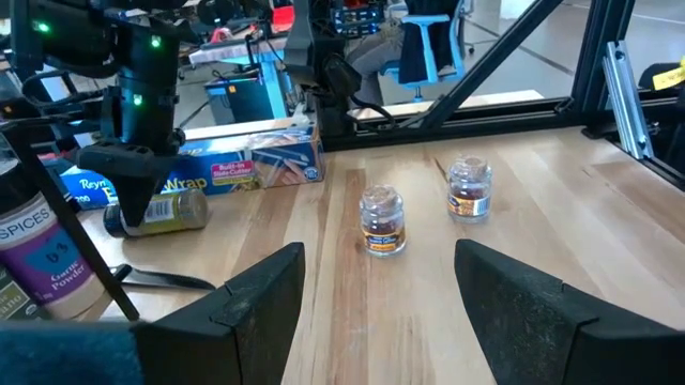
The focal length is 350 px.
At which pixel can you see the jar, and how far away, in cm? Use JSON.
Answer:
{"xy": [43, 257], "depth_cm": 22.1}

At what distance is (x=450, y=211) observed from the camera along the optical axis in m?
0.357

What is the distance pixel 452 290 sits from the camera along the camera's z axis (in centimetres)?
27.8

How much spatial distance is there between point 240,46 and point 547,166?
70.95 inches

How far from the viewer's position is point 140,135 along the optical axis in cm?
34.4

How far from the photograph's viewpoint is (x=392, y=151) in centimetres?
50.5

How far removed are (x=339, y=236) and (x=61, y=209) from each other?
0.226 m

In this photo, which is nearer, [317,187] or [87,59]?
[87,59]

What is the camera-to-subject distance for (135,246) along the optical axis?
15.34 inches

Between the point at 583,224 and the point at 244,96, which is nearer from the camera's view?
the point at 583,224

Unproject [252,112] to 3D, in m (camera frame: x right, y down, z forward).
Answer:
(-0.620, -0.554, 2.316)

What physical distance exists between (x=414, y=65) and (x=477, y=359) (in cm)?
197.4

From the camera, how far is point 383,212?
11.85 inches

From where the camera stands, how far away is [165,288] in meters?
0.326

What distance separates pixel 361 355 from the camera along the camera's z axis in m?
0.241

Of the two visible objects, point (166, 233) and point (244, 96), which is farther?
point (244, 96)

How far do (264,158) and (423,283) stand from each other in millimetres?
256

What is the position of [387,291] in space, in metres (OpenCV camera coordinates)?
(0.036, 0.079, 0.286)

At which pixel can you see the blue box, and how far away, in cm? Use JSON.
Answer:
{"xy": [231, 170], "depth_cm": 44.9}
